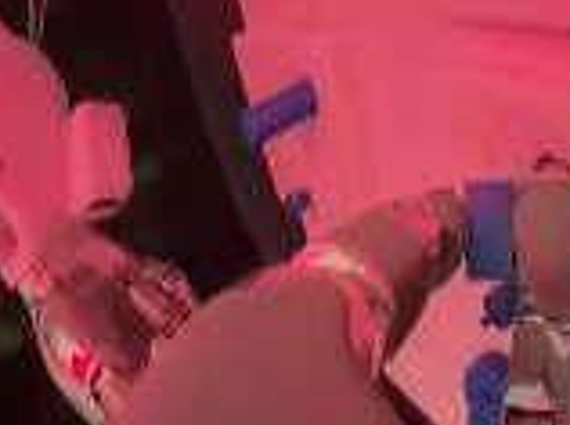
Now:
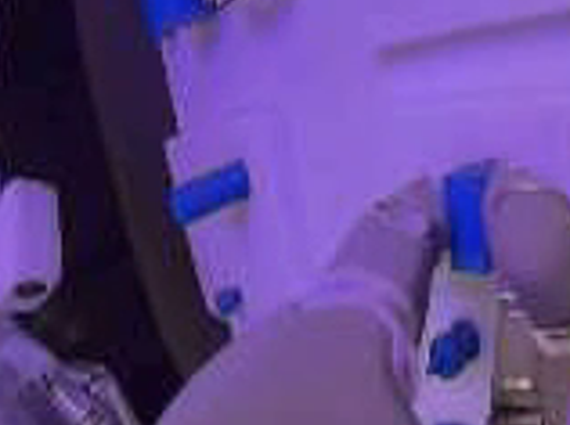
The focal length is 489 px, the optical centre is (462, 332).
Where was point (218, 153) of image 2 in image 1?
[286, 72]
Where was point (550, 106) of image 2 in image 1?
out of view
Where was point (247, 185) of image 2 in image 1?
[315, 107]
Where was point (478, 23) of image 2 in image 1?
[546, 23]
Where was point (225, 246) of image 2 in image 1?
[296, 164]
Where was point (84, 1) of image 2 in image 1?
out of view
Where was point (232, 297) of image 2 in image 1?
[304, 198]
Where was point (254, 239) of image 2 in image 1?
[323, 163]
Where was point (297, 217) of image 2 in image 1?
[365, 145]
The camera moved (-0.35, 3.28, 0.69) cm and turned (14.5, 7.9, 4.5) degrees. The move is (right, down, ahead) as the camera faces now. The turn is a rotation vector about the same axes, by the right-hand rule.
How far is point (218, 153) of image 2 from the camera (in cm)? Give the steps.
In image 1: (286, 72)
Lens distortion: too large to triangulate
Estimated depth ≈ 24.1 cm
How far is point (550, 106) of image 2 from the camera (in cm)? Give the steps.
In image 1: out of view, so can't triangulate
Estimated depth ≈ 12.2 cm
